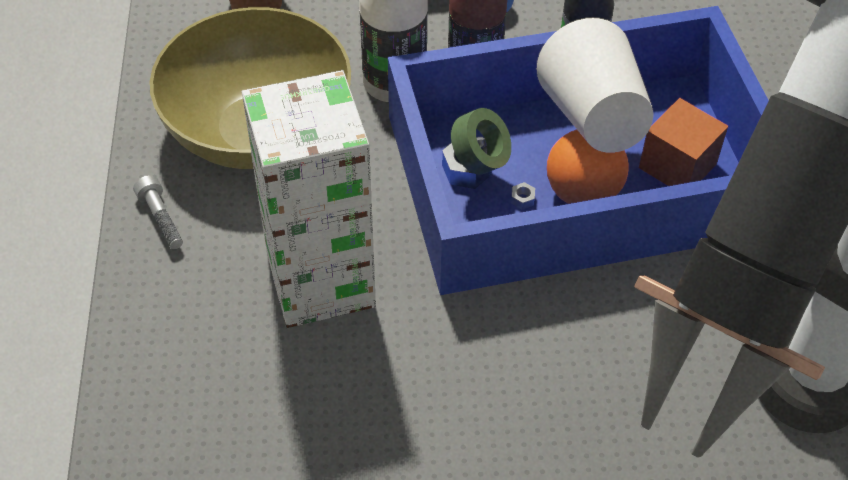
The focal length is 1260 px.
In camera coordinates, the box near (313, 195) has a depth of 87.7 cm.
In camera coordinates, the cup near (596, 83) has a depth of 98.1 cm.
In camera coordinates, point (264, 35) has a depth of 114.2 cm.
In camera coordinates, point (639, 60) has a depth of 113.2 cm.
In camera coordinates, the bolt near (151, 196) has a depth of 105.6 cm.
In camera coordinates, point (415, 34) has a depth of 108.7 cm.
The real-world distance between the bolt near (151, 196) and the box near (313, 195) is approximately 23.4 cm.
